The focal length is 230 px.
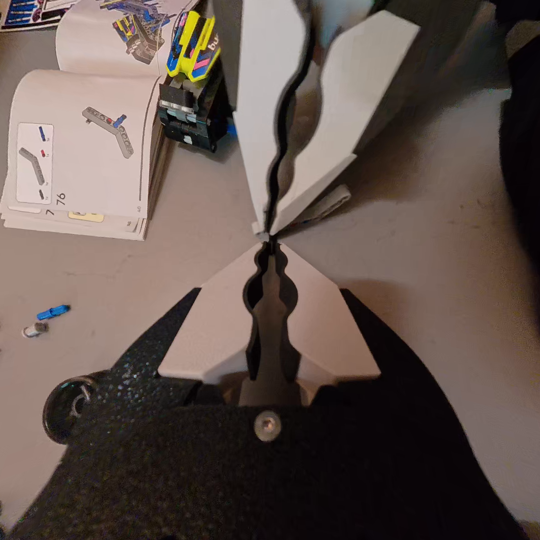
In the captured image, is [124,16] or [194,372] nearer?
[194,372]

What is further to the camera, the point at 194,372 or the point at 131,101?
the point at 131,101

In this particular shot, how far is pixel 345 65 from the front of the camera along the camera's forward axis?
85 mm

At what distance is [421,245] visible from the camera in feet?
0.498

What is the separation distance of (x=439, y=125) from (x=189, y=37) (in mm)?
184

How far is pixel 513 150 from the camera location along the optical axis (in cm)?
16.1

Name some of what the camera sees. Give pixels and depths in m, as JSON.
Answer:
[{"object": "blue pin", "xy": [54, 312], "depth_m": 0.143}, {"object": "pale grey beam", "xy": [330, 204], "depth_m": 0.148}, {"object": "grey-brown tabletop", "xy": [187, 263], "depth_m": 0.154}, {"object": "open instruction booklet", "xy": [81, 152], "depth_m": 0.159}]

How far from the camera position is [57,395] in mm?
118

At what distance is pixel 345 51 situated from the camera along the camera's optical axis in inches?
3.28

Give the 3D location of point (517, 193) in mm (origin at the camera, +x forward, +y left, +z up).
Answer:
(155, -170, 53)

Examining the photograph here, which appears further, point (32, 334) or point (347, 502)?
point (32, 334)

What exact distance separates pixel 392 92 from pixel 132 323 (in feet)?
0.584

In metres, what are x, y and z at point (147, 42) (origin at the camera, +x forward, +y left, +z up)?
(0.180, 0.097, 0.180)

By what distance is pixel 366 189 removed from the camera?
0.163m

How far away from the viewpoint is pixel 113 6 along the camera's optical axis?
7.64 inches

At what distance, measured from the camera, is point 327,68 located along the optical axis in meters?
0.087

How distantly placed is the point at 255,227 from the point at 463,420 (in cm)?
16.6

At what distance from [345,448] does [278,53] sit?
129 millimetres
